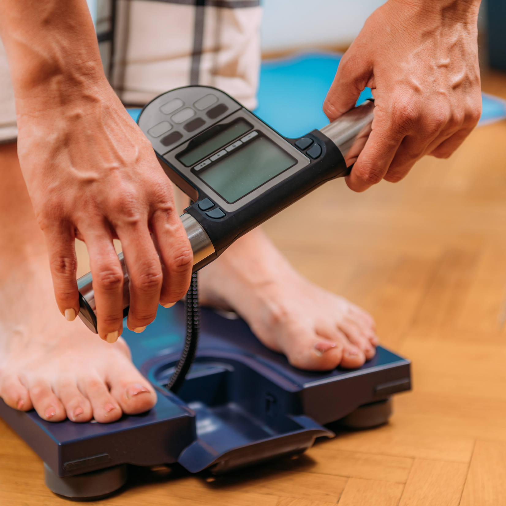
<question>Checking: how far is the handle grip seen at <197, 236> from my camera right now?
[A] 0.409 meters
[B] 0.223 meters
[C] 0.751 meters
[D] 0.121 meters</question>
<answer>[C] 0.751 meters</answer>
<question>How far away from the viewer does the coiled black cable seen at <190, 337> sit?
[A] 0.879 meters
[B] 1.721 meters</question>
<answer>[A] 0.879 meters</answer>
<question>Where along the depth axis is the black rubber foot seen at <86, 483>, counting from the camera?
[A] 0.810 meters
[B] 0.404 meters</question>
<answer>[A] 0.810 meters</answer>
<question>What's the range from the camera to the point at <66, 278>?
[A] 5.765 meters
[B] 1.432 meters
[C] 2.873 meters
[D] 0.714 meters</question>
<answer>[D] 0.714 meters</answer>
<question>How much further from the camera does the point at <438, 291> appear to be than the point at <187, 164>?
[A] 0.389 meters
[B] 0.273 meters</question>
<answer>[A] 0.389 meters</answer>
